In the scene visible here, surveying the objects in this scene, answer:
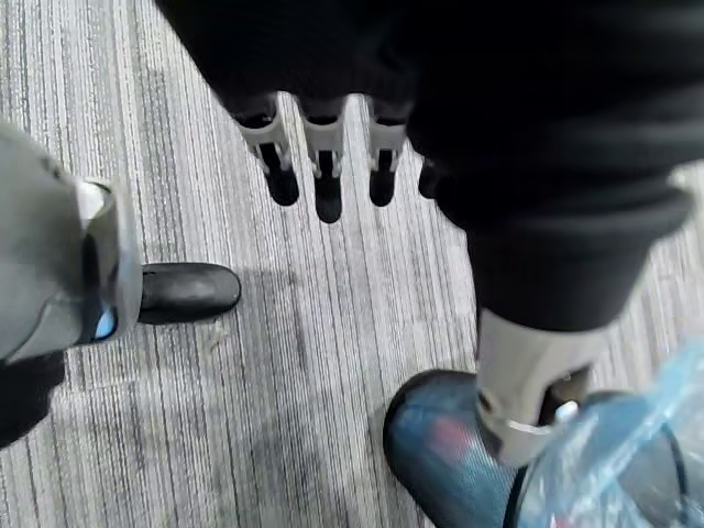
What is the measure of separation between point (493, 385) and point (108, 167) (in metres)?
0.447

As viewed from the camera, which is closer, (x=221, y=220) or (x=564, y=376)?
(x=564, y=376)

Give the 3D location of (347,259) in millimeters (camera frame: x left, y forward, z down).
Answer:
(21, 451, -19)

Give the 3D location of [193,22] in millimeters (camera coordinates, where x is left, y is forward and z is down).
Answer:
(31, 61, -46)

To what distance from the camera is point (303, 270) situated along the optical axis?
1.406 ft

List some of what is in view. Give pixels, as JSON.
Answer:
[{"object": "bin", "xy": [439, 452]}]

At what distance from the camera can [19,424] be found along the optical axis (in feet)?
0.261

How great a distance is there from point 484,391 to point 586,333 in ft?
0.080

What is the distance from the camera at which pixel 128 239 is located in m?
0.123

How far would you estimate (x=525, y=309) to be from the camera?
57 mm

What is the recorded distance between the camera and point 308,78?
0.212 feet

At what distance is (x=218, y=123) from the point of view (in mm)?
410

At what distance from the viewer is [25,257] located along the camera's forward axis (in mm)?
84

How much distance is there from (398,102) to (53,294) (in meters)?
0.104

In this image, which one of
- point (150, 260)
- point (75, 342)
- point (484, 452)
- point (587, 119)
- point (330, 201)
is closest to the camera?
point (587, 119)

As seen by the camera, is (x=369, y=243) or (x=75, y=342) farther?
(x=369, y=243)

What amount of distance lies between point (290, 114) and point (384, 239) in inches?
8.15

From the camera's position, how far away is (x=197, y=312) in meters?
0.360
